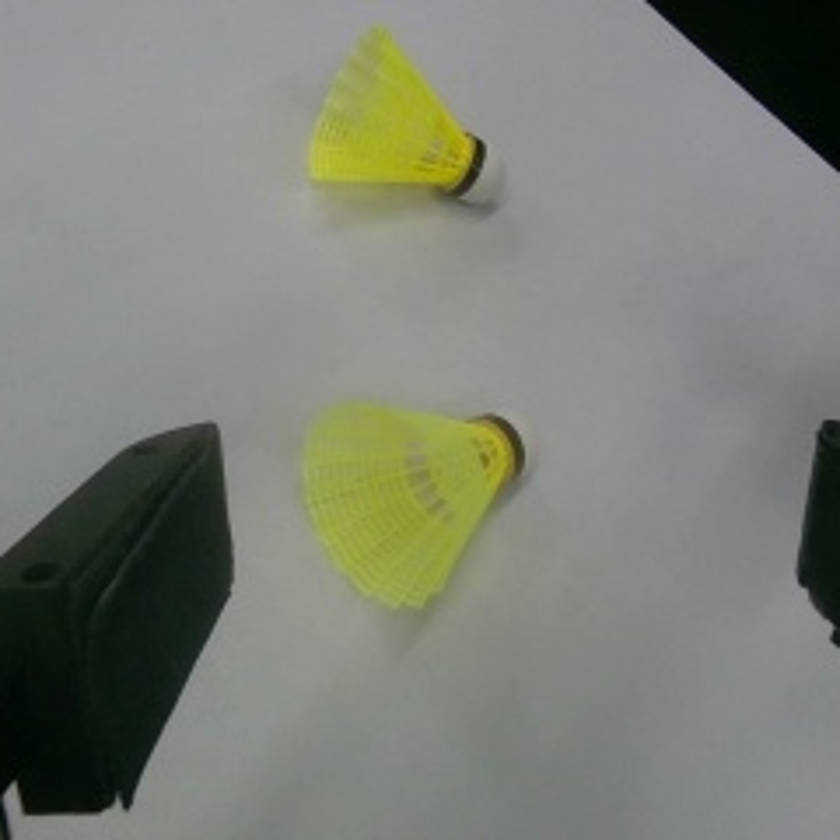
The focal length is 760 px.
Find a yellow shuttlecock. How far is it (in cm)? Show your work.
Location: (407, 470)
Opposite edges: (399, 605), (419, 413)
Size in pixels = √((419 - 399)² + (605 - 413)²) = 193 px
Physical size ≈ 5.9 cm
Distance from the camera = focal length · physical size / size in pixels = 760 · 5.9 / 193 = 23.2 cm
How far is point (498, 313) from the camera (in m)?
0.322
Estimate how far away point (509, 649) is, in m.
0.255
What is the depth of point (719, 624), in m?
0.287
